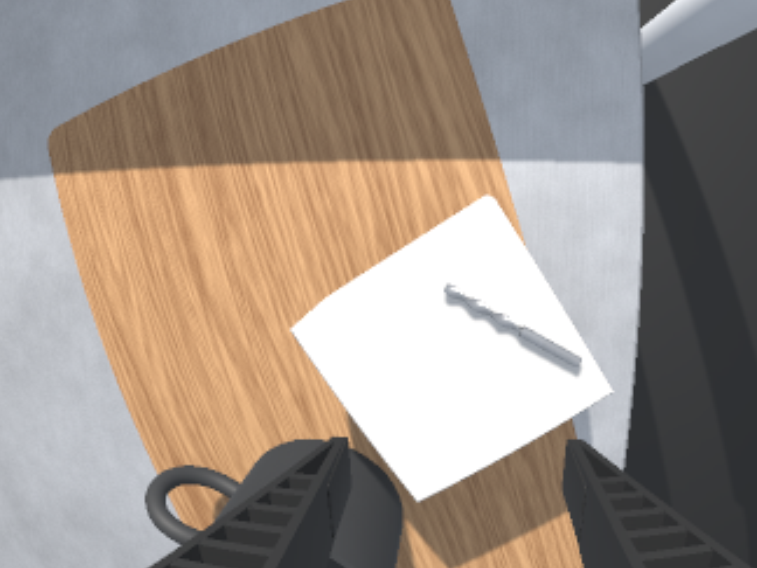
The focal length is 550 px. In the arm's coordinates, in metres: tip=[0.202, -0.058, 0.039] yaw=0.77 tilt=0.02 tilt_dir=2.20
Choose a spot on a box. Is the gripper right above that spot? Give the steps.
Box: pixel (449, 354)
Where the gripper would land: (457, 401)
Error right in the image: about -0.003 m
Error up in the image: about 0.018 m
Image right, in the arm's axes = (cos(yaw), sin(yaw)) = (cos(0.77), sin(0.77)) = (0.718, 0.696)
Image up, in the arm's axes = (-sin(yaw), cos(yaw)) = (-0.696, 0.718)
Move = error right * image right + error up * image up = -0.003 * (0.718, 0.696) + 0.018 * (-0.696, 0.718) = (-0.015, 0.011) m
Goal = tip + move = (0.202, -0.058) + (-0.015, 0.011) = (0.187, -0.047) m
Length of the move = sqrt((-0.015)^2 + 0.011^2) = 0.019 m
Lined up (within 0.02 m)? 0.019 < 0.02, so yes
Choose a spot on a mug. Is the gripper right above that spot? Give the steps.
Mug: pixel (356, 548)
Where the gripper would land: (457, 401)
Error right in the image: about -0.039 m
Error up in the image: about -0.062 m
Image right, in the arm's axes = (cos(yaw), sin(yaw)) = (cos(0.77), sin(0.77)) = (0.718, 0.696)
Image up, in the arm's axes = (-sin(yaw), cos(yaw)) = (-0.696, 0.718)
Move = error right * image right + error up * image up = -0.039 * (0.718, 0.696) + (-0.062) * (-0.696, 0.718) = (0.015, -0.072) m
Goal = tip + move = (0.202, -0.058) + (0.015, -0.072) = (0.217, -0.130) m
Length of the move = sqrt(0.015^2 + (-0.072)^2) = 0.074 m
Lined up (within 0.02 m)? 0.074 >= 0.02, so no
